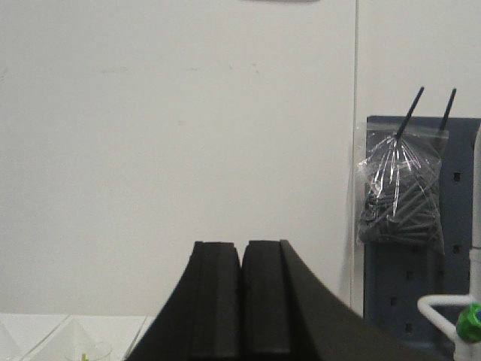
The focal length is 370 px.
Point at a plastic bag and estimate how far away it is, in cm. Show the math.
Position in the image: (400, 169)
Endpoints: (399, 243), (403, 132)
Apparent span = √((403 - 399)² + (243 - 132)²) = 111 px
Real span ≈ 24.0 cm
Distance = focal length × real span / apparent span = 370 × 24.0 / 111 = 80.0 cm
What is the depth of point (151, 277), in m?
0.84
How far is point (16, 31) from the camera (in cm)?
85.2
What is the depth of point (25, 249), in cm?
84.1
